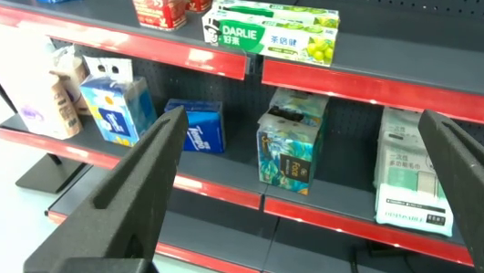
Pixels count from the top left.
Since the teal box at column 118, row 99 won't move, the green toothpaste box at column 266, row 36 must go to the left in the image to meet it.
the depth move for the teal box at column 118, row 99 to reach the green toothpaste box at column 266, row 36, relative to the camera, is closer
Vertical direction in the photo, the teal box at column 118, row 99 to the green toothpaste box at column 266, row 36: up.
